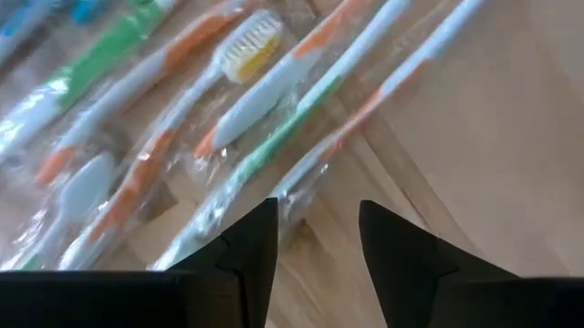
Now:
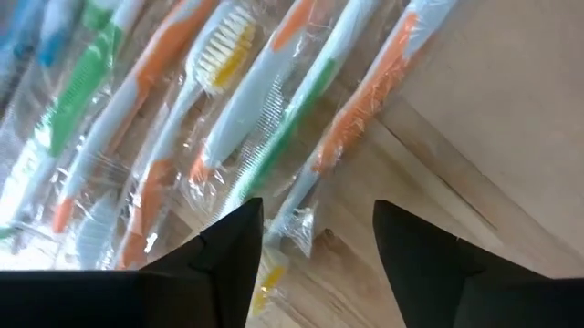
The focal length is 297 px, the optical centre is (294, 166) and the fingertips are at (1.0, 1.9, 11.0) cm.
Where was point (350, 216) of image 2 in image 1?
[324, 210]
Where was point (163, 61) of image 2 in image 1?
[194, 45]
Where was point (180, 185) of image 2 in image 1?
[180, 157]
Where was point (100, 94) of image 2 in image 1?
[127, 60]
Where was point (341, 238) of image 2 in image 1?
[313, 228]
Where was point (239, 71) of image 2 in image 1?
[260, 69]
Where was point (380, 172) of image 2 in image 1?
[357, 177]
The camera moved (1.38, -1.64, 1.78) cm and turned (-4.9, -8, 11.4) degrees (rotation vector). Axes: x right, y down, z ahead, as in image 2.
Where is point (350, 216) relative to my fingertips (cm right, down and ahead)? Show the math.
Match in image 1: (324, 210)
Lens distortion: small
Corrected for the turn = (324, 210) rotated by (4.9, 8, -11.4) degrees = (372, 174)
Shift in y = 174 - 216 = -42 px
Pixels from centre = 174 - 166 = 8 px
Depth = (focal length * move down - pixels from centre * move ahead) / shift = (297 * (-1.64) - 8 * 1.78) / (-42) = (-487.08 - 14.24) / (-42) = -501.32 / (-42) = 11.9 cm
Right of the camera = (x - centre x) * depth / focal length = (350 - 294) * 11.9 / 297 = 2.2 cm
Down from the camera = (y - centre y) * depth / focal length = (216 - 166) * 11.9 / 297 = 2.0 cm
Offset = (right, down, depth) - fingertips = (2.2, 2.0, 11.9) - (1.0, 1.9, 11.0) = (1.2, 0.1, 0.9) cm
Between the fingers? maybe
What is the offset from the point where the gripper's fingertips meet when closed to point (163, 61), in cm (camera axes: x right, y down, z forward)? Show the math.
Match in image 1: (194, 45)
Lens distortion: small
Corrected for the turn = (194, 45) rotated by (4.9, 8, -11.4) degrees = (212, 39)
Shift in x = 212 - 163 = 49 px
Pixels from centre = 212 - 294 = -82 px
Depth = (focal length * move right - pixels from centre * move ahead) / shift = (297 * 1.38 - (-82) * 1.78) / 49 = (409.86 - (-145.96)) / 49 = 555.82 / 49 = 11.3 cm
Right of the camera = (x - centre x) * depth / focal length = (163 - 294) * 11.3 / 297 = -5.0 cm
Down from the camera = (y - centre y) * depth / focal length = (61 - 166) * 11.3 / 297 = -4.0 cm
Offset = (right, down, depth) - fingertips = (-5.0, -4.0, 11.3) - (1.0, 1.9, 11.0) = (-6.0, -5.9, 0.3) cm
Between the fingers? no
